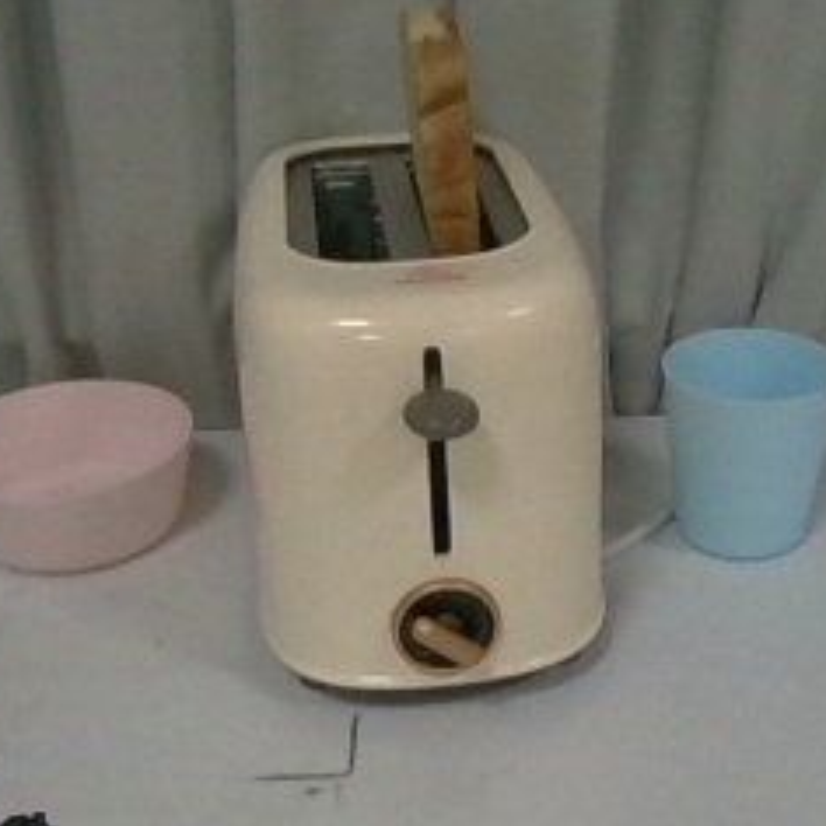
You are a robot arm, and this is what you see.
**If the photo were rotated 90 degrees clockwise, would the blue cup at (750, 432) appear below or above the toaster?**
below

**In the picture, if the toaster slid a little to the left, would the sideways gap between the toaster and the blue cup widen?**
yes

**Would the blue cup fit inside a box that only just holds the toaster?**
yes

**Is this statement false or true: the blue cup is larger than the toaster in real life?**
false

